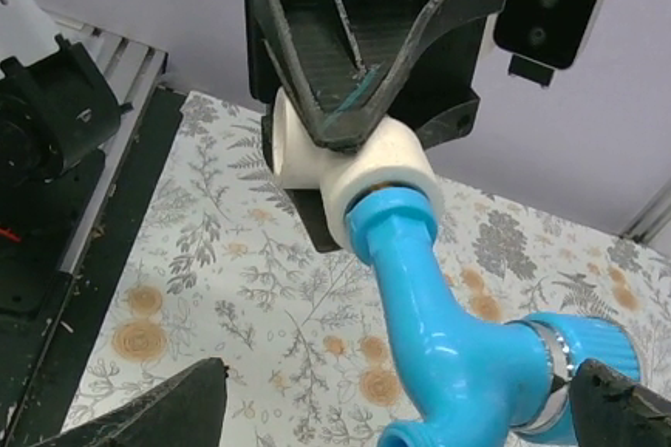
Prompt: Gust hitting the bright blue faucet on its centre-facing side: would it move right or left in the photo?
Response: right

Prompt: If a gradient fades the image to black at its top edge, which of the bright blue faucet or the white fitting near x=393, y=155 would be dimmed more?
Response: the white fitting

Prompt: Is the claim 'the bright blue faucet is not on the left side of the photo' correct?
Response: yes

